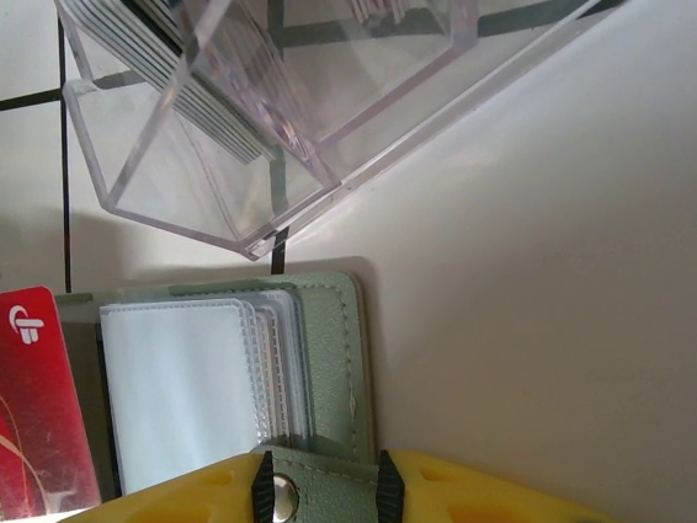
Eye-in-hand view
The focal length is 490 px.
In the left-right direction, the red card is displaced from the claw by 9 centimetres left.
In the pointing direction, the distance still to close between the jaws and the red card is 3 centimetres.
